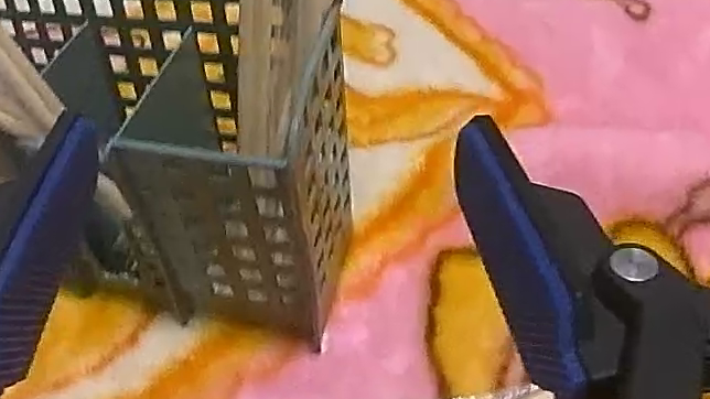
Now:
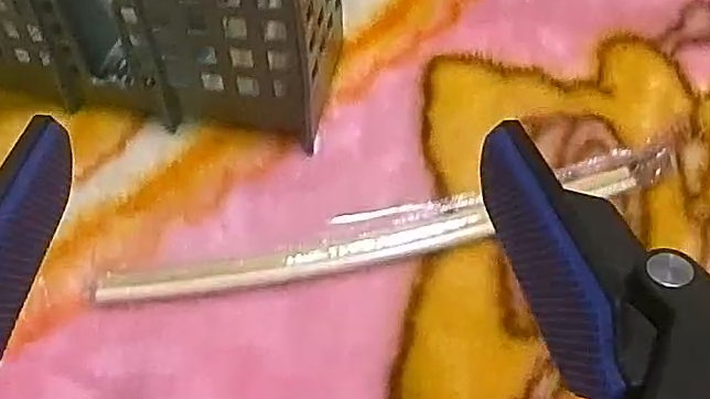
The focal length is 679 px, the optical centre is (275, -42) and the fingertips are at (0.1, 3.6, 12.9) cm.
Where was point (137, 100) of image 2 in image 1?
[148, 294]
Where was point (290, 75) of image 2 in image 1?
[298, 291]
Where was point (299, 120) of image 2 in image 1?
[307, 324]
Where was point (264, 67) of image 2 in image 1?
[272, 284]
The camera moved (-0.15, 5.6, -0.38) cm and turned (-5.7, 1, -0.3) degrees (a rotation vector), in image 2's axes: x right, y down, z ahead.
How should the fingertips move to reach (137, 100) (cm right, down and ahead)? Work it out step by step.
Same point in image 1: (148, 294)
Lens distortion: too large to triangulate
Depth by eye ≈ 27.2 cm
Right of the camera ≈ -5.7 cm
Down from the camera ≈ 5.9 cm
From the fingertips = (right, down, depth) − fingertips = (-5.7, 5.9, 27.2) − (0.1, 3.6, 12.9) = (-5.8, 2.3, 14.3) cm
Would closing now pinch that exact spot? no
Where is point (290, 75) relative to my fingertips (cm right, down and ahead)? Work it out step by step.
Same point in image 1: (298, 291)
Lens distortion: too large to triangulate
Depth by eye ≈ 23.8 cm
Right of the camera = (x − centre x) × depth ÷ focal length = (290 − 275) × 23.8 ÷ 679 = 0.5 cm
Down from the camera = (y − centre y) × depth ÷ focal length = (75 − (-42)) × 23.8 ÷ 679 = 4.1 cm
From the fingertips = (right, down, depth) − fingertips = (0.5, 4.1, 23.8) − (0.1, 3.6, 12.9) = (0.4, 0.5, 10.9) cm
Would closing now pinch that exact spot? no
